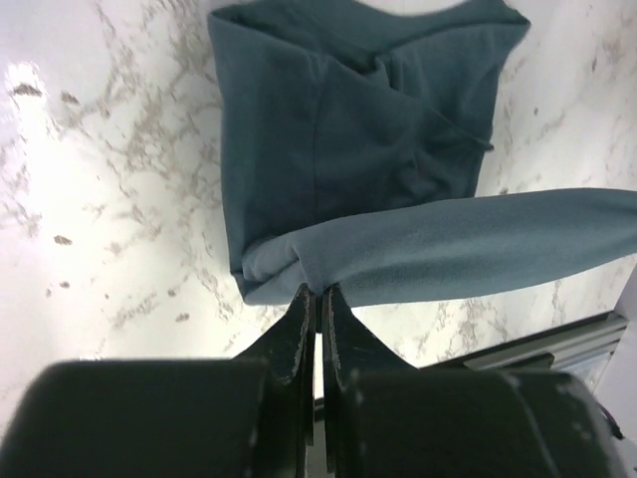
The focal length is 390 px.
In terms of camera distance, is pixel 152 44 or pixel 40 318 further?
pixel 40 318

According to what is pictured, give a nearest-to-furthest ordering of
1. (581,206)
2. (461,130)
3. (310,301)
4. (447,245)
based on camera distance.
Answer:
(310,301) → (447,245) → (581,206) → (461,130)

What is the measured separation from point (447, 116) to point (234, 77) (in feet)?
0.585

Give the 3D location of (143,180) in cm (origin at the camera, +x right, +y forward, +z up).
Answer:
(-12.0, 25.8, 4.0)

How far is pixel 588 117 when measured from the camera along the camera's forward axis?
41.7cm

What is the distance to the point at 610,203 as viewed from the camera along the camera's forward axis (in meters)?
0.229

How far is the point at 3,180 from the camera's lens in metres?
0.225

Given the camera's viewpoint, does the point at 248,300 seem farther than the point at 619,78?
No

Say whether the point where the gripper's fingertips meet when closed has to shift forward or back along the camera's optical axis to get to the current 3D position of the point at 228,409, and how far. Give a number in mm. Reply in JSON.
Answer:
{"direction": "back", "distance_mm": 118}

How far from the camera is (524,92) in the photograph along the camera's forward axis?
36.3 centimetres

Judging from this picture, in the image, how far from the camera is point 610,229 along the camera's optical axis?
0.232 meters

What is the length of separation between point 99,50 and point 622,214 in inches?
12.60

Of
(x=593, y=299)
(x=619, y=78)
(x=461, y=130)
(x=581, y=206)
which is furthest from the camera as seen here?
(x=593, y=299)

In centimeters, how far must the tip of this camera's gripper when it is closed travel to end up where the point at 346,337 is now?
5.9

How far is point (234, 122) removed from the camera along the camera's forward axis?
0.829ft

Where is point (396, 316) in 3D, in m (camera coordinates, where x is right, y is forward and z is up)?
(0.079, 0.425, -0.082)

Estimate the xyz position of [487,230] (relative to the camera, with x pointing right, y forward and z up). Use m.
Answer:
(0.080, 0.189, 0.005)

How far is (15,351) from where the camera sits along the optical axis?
0.884 feet

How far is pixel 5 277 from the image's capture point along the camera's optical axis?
0.811ft

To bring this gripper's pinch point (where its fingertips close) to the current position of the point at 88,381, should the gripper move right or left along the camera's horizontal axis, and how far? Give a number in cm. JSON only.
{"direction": "left", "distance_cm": 1.8}

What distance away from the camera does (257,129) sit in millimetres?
259

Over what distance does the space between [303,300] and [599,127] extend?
0.468 metres

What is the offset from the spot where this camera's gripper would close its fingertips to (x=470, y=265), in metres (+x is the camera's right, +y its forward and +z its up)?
(0.077, 0.050, 0.006)

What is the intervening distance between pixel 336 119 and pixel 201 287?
0.166 meters

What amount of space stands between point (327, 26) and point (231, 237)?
0.161 meters

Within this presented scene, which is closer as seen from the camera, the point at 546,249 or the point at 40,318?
the point at 546,249

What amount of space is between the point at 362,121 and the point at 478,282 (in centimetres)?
14.5
